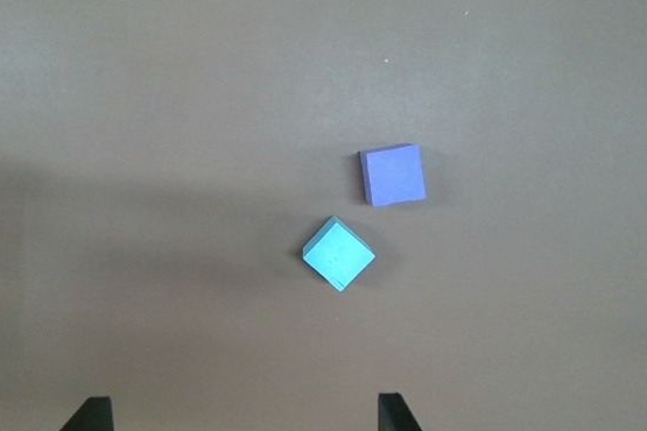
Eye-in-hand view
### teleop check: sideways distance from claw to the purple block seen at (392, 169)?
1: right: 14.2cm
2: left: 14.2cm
1

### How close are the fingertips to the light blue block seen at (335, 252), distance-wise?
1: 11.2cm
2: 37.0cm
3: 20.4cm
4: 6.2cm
2

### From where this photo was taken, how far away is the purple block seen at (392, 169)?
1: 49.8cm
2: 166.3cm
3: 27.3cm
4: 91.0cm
1

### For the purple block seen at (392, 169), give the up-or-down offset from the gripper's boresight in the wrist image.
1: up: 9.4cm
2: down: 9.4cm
1

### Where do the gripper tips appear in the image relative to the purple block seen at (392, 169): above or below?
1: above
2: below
2

